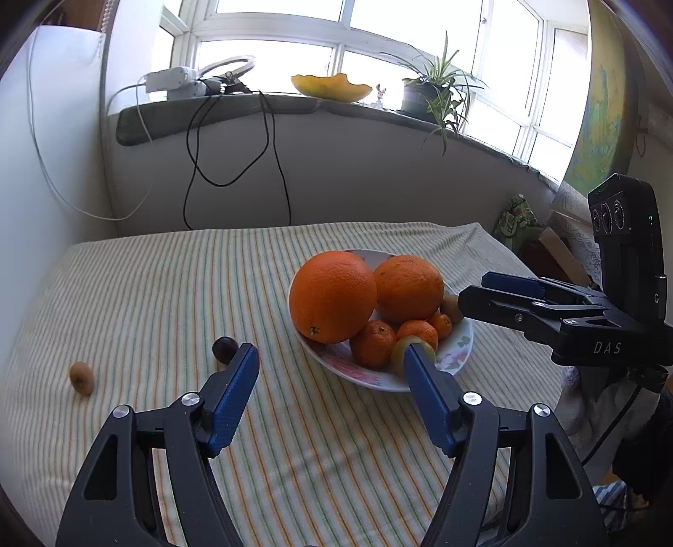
<question>At what distance from the camera does the spot at x=230, y=371 appear? A rough figure will do.</question>
<answer>4 inches</answer>
<question>Out of the spot at x=430, y=211 and the spot at x=143, y=136, which is closer in?</question>
<answer>the spot at x=143, y=136</answer>
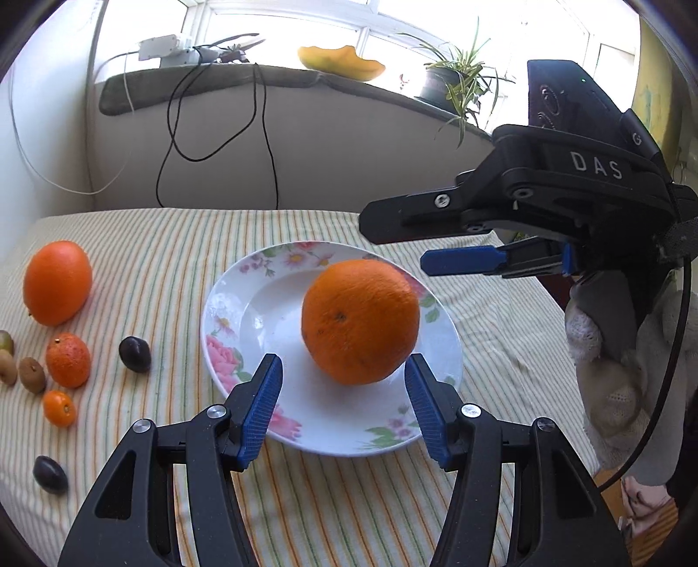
<question>At what distance from the camera does the spot at x=314, y=62 appear? A rough figure will do.</question>
<answer>14 inches</answer>
<question>Out of the spot at x=538, y=303 and the spot at x=278, y=257, which is closer in?</question>
<answer>the spot at x=278, y=257</answer>
